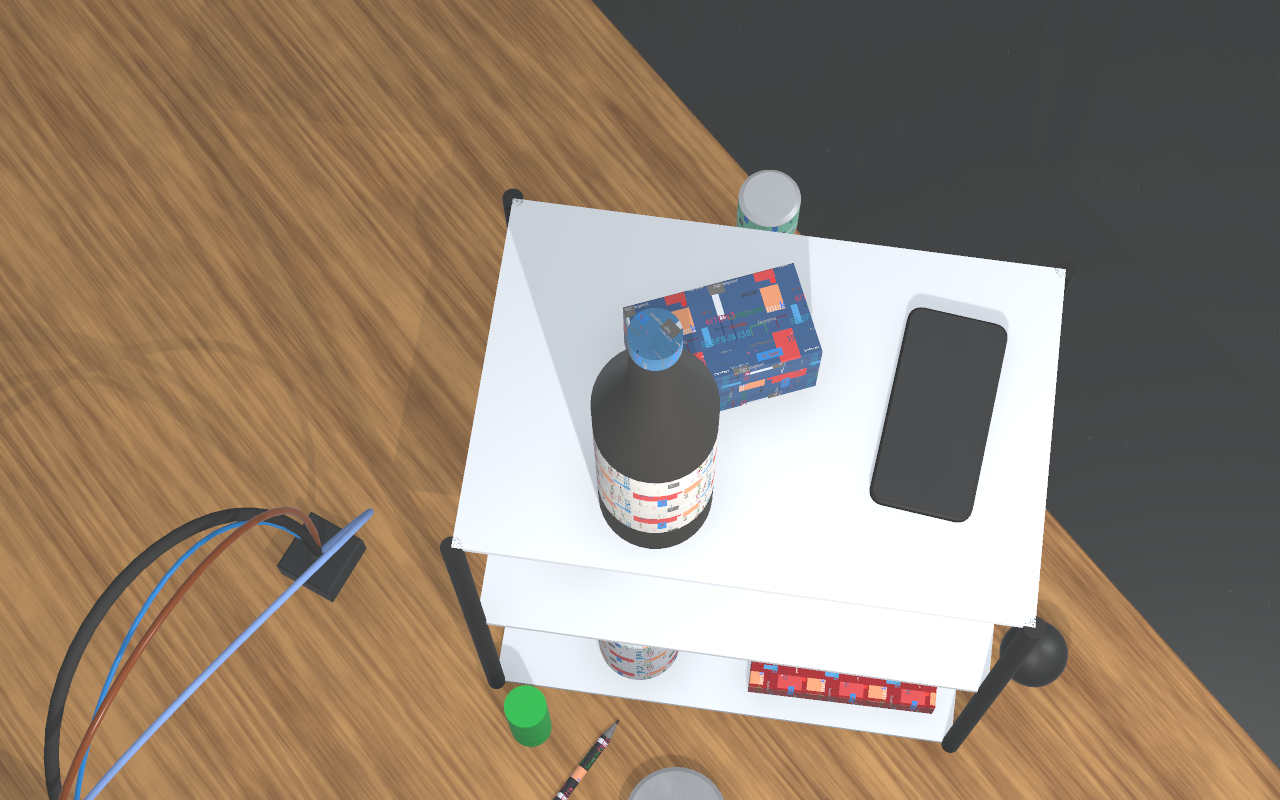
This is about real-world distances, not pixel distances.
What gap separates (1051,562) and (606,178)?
1.742 ft

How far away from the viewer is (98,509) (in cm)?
189.6

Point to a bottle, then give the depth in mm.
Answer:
(655,435), 1238 mm

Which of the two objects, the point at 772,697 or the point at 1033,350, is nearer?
the point at 1033,350

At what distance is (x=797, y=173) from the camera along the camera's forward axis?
9.686 ft

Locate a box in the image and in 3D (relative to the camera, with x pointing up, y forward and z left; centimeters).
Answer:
[747,334], at (4.2, 140.9, -7.0)

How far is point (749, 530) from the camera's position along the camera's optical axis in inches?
56.59

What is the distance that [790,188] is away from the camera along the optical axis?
6.052 ft

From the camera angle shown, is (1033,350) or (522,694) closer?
(1033,350)

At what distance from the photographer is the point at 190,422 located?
1922mm

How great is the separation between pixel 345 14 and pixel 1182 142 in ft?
4.48

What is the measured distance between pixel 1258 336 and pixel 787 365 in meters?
1.63

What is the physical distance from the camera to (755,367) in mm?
1402

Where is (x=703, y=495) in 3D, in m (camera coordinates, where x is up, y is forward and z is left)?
(-0.060, 1.368, -0.040)

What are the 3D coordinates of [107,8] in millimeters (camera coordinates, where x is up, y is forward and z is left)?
(371, 2057, 504)

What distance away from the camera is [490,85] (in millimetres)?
2028

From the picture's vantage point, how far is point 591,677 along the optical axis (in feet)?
6.04

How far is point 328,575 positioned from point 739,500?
20.68 inches

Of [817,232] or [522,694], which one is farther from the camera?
[817,232]
